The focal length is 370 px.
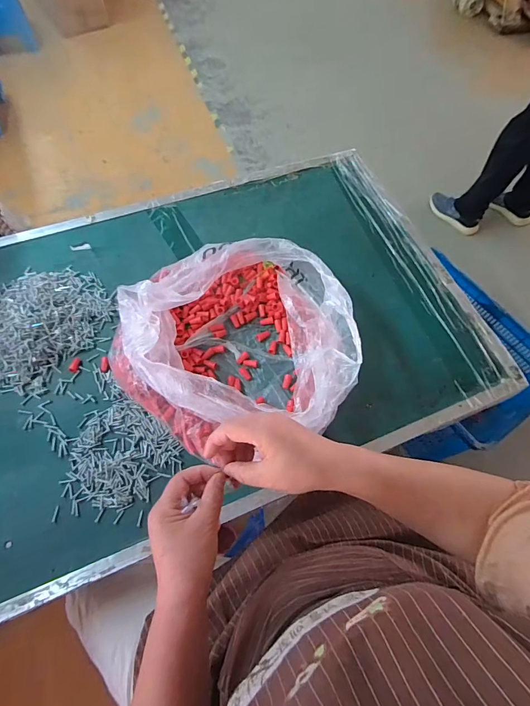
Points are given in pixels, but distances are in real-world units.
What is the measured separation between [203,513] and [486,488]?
0.276 metres

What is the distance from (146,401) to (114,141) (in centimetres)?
194.3

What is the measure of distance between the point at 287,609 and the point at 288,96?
258.7 centimetres

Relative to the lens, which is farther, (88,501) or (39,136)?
(39,136)

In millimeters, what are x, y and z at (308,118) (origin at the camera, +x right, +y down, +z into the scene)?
(266, -1443, 2281)

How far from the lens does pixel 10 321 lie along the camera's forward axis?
0.581 meters

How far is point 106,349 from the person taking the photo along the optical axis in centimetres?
60.0

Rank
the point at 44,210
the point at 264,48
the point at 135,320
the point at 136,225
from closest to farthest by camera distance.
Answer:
the point at 135,320, the point at 136,225, the point at 44,210, the point at 264,48

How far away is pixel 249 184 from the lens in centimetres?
77.2

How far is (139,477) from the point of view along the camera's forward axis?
523mm

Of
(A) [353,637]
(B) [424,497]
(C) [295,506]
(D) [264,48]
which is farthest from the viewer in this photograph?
(D) [264,48]

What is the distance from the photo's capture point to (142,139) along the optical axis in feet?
6.575

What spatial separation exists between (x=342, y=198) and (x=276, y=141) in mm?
1697

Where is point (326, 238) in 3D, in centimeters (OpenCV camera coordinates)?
(12.0, -22.6, 72.9)

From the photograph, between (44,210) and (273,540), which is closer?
(273,540)

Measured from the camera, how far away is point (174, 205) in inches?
29.13

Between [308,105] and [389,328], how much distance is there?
217.9cm

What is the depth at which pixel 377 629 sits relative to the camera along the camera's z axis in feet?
0.807

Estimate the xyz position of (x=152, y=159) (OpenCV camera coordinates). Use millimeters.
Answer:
(-597, -1022, 1959)

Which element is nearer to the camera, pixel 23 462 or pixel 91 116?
pixel 23 462

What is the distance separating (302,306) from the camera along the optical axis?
614mm

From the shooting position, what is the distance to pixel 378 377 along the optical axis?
61.2 centimetres

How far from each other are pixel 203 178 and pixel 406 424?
1.809m
